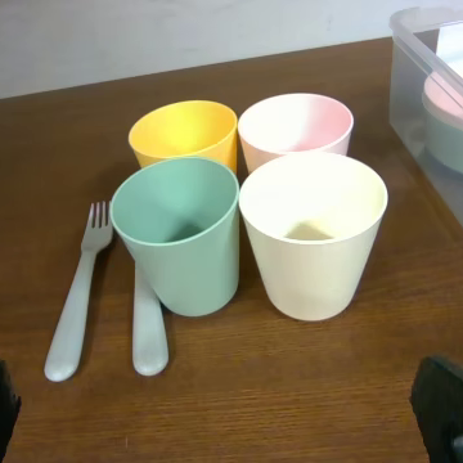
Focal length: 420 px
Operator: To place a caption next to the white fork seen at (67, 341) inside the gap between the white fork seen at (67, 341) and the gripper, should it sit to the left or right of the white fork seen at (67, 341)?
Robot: Right.
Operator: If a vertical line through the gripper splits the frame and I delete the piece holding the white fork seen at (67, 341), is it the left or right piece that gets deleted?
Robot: Left.
